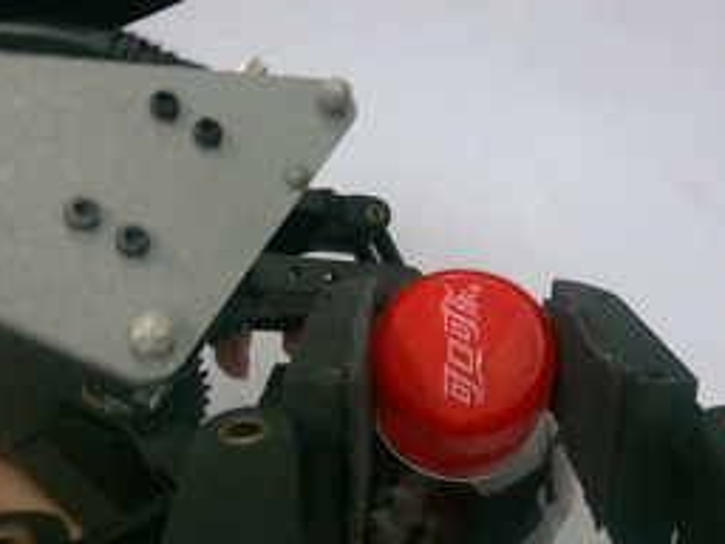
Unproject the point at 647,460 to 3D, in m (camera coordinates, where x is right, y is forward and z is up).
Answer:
(0.036, 0.074, -0.024)

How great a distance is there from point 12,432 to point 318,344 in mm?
83

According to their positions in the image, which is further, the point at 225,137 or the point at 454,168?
the point at 454,168

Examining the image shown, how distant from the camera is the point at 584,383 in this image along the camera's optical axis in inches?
3.38

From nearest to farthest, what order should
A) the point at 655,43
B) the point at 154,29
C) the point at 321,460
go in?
the point at 321,460 < the point at 655,43 < the point at 154,29

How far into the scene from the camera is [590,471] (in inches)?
3.28

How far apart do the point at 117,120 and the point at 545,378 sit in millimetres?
75

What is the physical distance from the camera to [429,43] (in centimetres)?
41.5

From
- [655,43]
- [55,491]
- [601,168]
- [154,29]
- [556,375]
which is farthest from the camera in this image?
[154,29]

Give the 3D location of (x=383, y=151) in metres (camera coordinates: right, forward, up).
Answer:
(0.013, 0.369, 0.071)

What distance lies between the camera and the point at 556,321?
0.101 metres

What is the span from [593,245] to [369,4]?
242 millimetres

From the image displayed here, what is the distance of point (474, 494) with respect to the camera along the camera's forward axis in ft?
0.333

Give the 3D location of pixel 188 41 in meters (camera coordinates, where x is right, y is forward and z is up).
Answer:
(-0.118, 0.434, 0.157)

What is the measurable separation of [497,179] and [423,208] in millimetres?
47

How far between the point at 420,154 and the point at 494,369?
0.287 meters

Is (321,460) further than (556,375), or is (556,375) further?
(556,375)

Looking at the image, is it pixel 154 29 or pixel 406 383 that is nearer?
pixel 406 383

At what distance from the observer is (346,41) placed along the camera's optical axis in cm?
42.3

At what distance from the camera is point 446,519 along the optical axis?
10.3 cm

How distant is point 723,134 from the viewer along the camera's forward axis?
35.4cm

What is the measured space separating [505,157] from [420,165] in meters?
0.050

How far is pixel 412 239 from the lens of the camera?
335 mm
